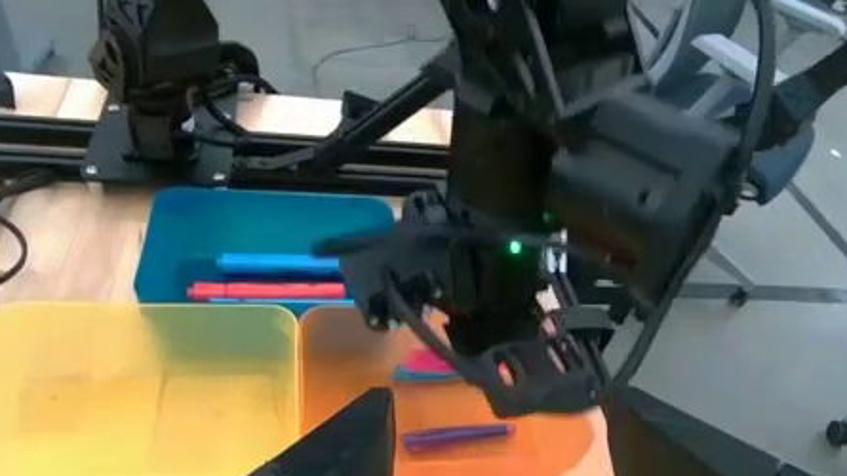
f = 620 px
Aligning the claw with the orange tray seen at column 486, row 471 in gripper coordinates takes 1.2 cm to the right and 17.6 cm down.
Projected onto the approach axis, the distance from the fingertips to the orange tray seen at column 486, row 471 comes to 24.1 cm.
